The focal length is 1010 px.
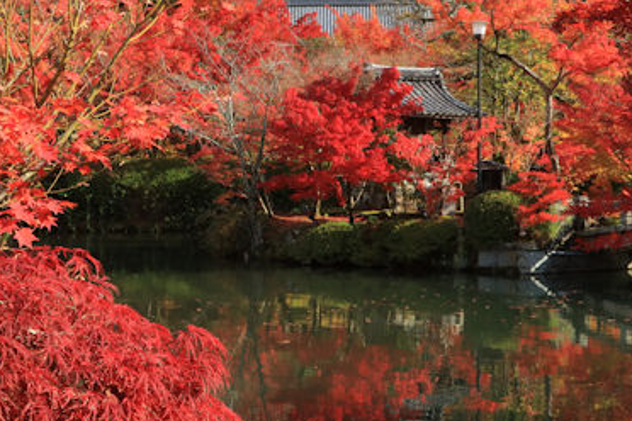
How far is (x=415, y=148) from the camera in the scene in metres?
18.2

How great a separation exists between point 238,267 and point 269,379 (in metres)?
7.98

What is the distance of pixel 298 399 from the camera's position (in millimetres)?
9102

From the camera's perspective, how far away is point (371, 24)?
24.3 m

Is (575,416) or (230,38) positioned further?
(230,38)

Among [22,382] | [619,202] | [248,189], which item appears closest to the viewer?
[22,382]

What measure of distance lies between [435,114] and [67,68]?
15223 millimetres

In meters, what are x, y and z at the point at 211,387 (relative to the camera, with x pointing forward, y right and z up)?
(2.63, -0.27, -0.46)

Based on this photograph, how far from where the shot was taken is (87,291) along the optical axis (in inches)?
107

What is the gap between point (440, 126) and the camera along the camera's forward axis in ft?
70.3

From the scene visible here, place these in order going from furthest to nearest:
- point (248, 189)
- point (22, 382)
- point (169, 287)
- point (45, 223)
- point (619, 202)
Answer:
point (248, 189), point (169, 287), point (619, 202), point (45, 223), point (22, 382)

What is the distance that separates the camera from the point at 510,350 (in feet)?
37.0

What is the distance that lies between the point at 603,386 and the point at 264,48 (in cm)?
1069

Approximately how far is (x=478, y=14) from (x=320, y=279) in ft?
16.4

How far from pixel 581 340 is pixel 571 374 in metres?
1.83

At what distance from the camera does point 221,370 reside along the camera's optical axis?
8.87ft

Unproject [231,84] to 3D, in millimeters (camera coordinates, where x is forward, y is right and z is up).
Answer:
(17898, -1515, 2275)

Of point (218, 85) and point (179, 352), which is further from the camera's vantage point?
point (218, 85)

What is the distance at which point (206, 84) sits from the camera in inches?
730

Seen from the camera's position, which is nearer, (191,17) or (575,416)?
(575,416)

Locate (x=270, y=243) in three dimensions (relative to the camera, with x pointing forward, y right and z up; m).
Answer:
(18.63, -0.85, -0.60)

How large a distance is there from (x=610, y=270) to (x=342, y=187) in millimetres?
4942

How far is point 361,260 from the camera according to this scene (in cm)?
1759
